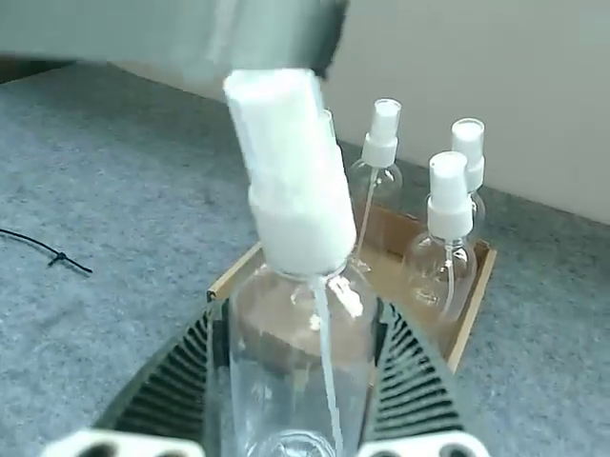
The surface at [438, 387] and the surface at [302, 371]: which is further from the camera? Comparing how far the surface at [438, 387] and the surface at [302, 371] are from the camera, the farther is the surface at [302, 371].
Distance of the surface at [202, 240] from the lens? Relative to the camera, the surface at [202, 240] sits at a depth of 0.373 metres.
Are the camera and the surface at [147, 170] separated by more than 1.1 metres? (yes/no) No
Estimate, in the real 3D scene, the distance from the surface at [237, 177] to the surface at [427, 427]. From the surface at [237, 177] to the surface at [427, 427] it is 0.401 metres.
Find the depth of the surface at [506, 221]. The surface at [506, 221] has a depth from the camera of 0.428 metres.
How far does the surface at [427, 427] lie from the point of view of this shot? The surface at [427, 427] is at a depth of 0.081 metres.
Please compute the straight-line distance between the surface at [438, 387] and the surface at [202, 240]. The distance from the surface at [438, 387] to the surface at [202, 240] is 0.310 metres.
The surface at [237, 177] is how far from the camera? From the lens, the surface at [237, 177] is about 0.457 metres away.
